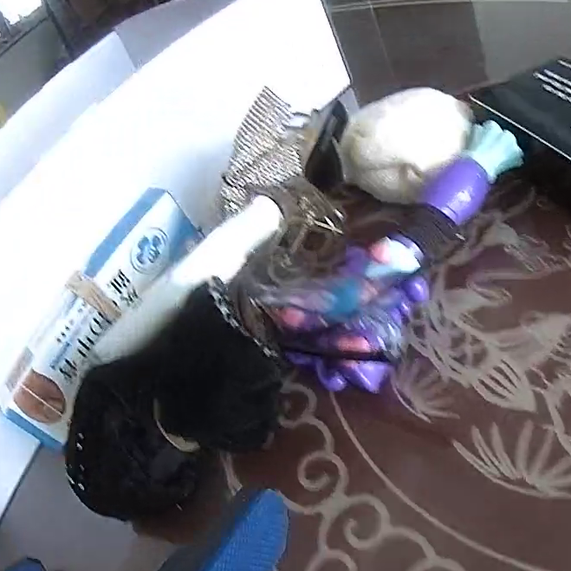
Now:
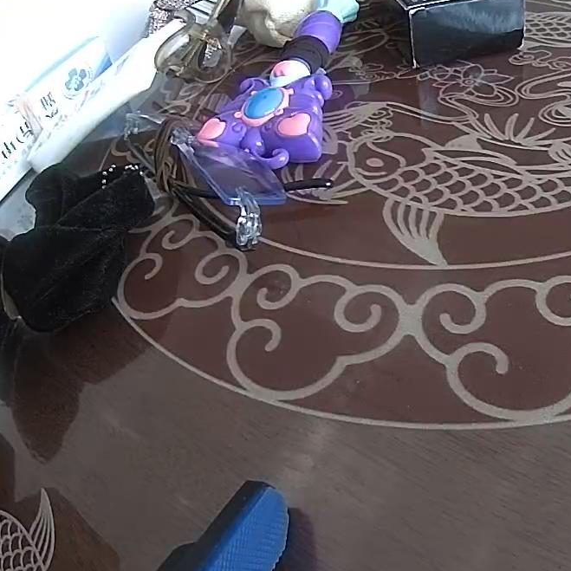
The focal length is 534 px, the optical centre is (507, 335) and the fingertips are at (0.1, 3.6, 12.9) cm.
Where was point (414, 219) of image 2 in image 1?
out of view
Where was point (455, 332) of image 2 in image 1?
out of view
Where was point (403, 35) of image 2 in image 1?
out of view
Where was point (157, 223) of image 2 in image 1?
[327, 503]
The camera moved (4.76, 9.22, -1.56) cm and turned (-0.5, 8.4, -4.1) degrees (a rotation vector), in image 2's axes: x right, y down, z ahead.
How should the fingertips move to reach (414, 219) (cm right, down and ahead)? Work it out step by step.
In image 1: out of view, so can't triangulate
Depth by eye ~ 16.6 cm
Right of the camera = (x - centre x) * depth / focal length = (414 - 507) * 16.6 / 534 = -2.9 cm
Down from the camera = (y - centre y) * depth / focal length = (219 - 335) * 16.6 / 534 = -3.6 cm
From the fingertips = (right, down, depth) - fingertips = (-2.9, -3.6, 16.6) - (0.1, 3.6, 12.9) = (-3.0, -7.2, 3.7) cm
Would closing now pinch that exact spot? no
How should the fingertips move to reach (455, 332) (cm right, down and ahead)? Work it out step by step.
In image 1: out of view, so can't triangulate
Depth by eye ~ 14.1 cm
Right of the camera = (x - centre x) * depth / focal length = (455 - 507) * 14.1 / 534 = -1.4 cm
Down from the camera = (y - centre y) * depth / focal length = (332 - 335) * 14.1 / 534 = -0.1 cm
From the fingertips = (right, down, depth) - fingertips = (-1.4, -0.1, 14.1) - (0.1, 3.6, 12.9) = (-1.5, -3.7, 1.2) cm
Would closing now pinch that exact spot? no
